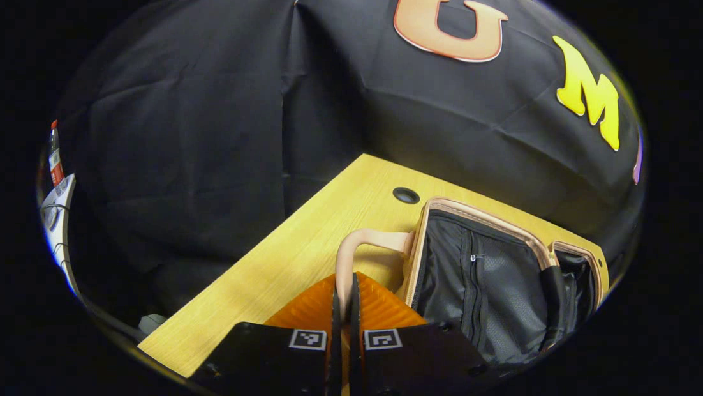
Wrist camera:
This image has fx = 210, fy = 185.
the spot at (453, 105) z distance from camera ... 0.342 m.
the spot at (515, 163) z-depth ... 0.346 m.
the spot at (332, 169) vs the spot at (372, 323) closest ... The spot at (372, 323).
nearer the camera, the spot at (371, 271) or the spot at (319, 317) ... The spot at (319, 317).
estimated depth of the spot at (259, 126) ... 0.383 m.
distance from the spot at (515, 163) to the spot at (372, 323) ... 0.482 m.
